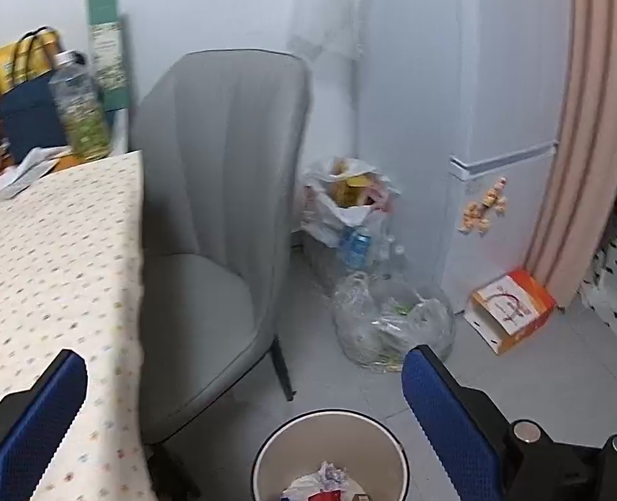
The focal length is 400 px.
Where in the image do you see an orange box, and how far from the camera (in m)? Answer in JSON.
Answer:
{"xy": [513, 310], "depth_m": 1.177}

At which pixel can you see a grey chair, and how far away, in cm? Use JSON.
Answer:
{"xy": [217, 206], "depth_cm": 84.5}

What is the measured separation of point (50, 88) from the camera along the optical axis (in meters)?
0.609

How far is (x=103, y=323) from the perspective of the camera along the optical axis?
0.377 meters

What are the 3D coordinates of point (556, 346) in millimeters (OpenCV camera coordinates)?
(879, 331, 1172)

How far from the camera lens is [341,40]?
1090 mm

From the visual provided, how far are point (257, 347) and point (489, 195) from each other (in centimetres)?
73.6

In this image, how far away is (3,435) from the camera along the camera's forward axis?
59mm

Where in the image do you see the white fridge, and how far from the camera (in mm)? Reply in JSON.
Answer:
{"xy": [464, 51], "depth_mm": 773}

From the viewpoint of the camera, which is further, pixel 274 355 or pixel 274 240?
pixel 274 355

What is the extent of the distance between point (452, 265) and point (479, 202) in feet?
0.691

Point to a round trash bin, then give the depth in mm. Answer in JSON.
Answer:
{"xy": [331, 440], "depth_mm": 681}

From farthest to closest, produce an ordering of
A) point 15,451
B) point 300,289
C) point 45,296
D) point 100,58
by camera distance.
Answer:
1. point 300,289
2. point 100,58
3. point 45,296
4. point 15,451

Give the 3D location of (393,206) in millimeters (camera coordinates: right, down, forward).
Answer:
(284, -143, 1302)

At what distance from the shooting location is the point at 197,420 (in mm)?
1043

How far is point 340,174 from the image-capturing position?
4.419 feet

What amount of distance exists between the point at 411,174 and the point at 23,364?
3.536 feet

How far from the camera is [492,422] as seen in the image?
0.079 metres

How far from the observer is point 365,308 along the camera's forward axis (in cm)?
110.7

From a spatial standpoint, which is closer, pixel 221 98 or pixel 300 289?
pixel 221 98

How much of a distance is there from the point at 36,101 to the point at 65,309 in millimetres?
557
